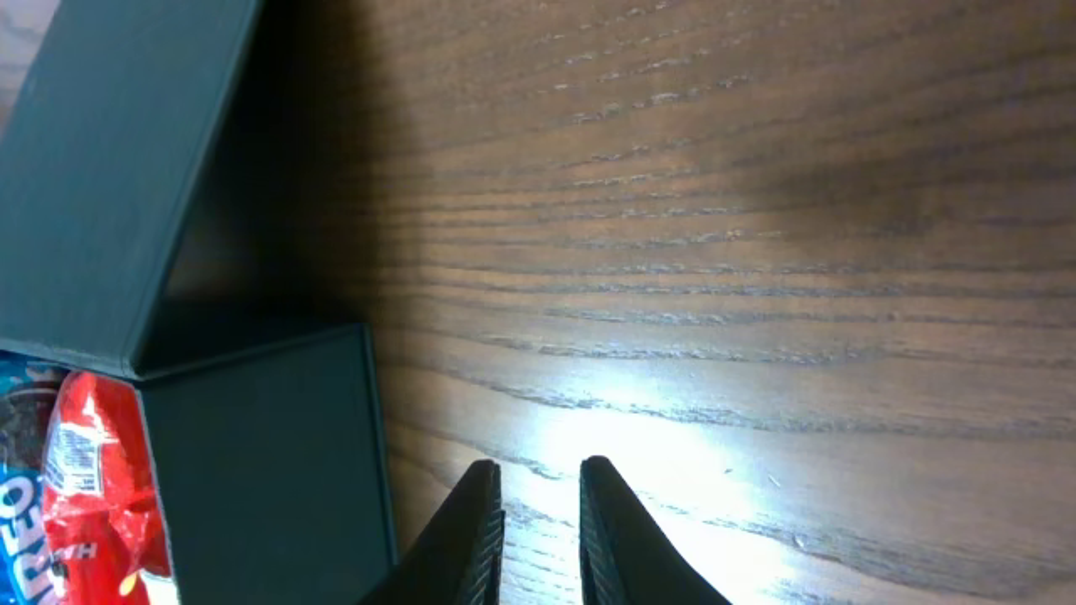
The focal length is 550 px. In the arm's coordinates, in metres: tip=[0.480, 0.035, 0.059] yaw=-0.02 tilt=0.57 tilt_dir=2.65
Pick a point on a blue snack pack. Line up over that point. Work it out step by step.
Blue snack pack: at (31, 378)
Where the gripper would land: (654, 388)
Offset right in the picture ≈ -0.255 m
Offset up in the picture ≈ -0.025 m
Picture right, in the arm's axes = (cos(yaw), sin(yaw)) = (cos(-0.02), sin(-0.02)) = (1.000, -0.020)
Picture up, in the arm's axes = (-sin(yaw), cos(yaw)) = (0.020, 1.000)
Move = offset right × picture right + offset up × picture up = -0.255 × (1.000, -0.020) + (-0.025) × (0.020, 1.000) = (-0.256, -0.020) m
New position = tip + move = (0.480, 0.035) + (-0.256, -0.020) = (0.224, 0.015) m
Length of the move = √((-0.256)² + (-0.020)²) = 0.257 m
Already lined up (within 0.02 m)? 0.257 ≥ 0.02, so no
